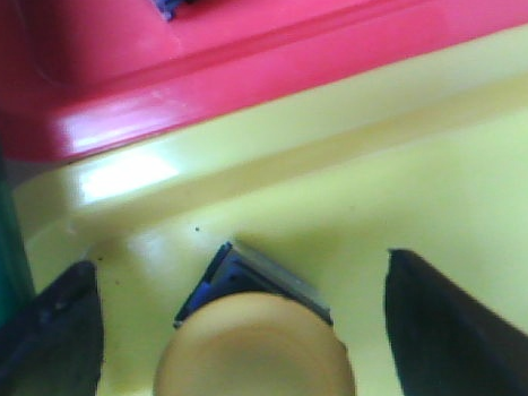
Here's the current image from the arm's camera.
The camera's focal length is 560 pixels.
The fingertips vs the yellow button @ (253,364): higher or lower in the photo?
higher
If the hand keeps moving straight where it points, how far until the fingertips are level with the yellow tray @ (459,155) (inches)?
~2.9 in
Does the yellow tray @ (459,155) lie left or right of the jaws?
right
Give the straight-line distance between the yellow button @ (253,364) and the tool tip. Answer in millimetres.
~15 mm
